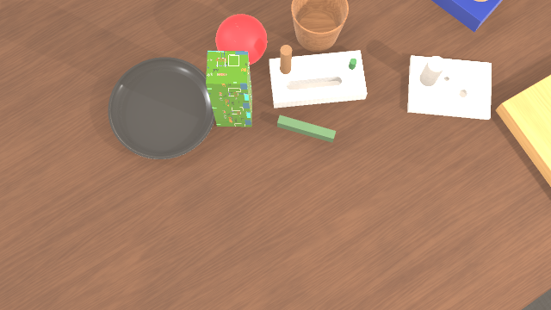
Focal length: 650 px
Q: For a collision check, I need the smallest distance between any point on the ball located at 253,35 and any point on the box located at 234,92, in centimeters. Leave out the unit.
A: 3
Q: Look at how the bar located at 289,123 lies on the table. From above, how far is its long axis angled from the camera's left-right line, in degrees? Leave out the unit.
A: 17
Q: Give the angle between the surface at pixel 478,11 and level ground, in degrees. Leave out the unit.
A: 1
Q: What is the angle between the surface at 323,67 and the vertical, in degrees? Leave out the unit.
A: 90
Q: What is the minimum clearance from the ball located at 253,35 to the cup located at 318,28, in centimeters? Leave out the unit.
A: 4
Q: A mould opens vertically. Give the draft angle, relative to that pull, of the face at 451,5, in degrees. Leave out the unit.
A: 1
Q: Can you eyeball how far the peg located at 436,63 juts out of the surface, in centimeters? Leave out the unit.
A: 5
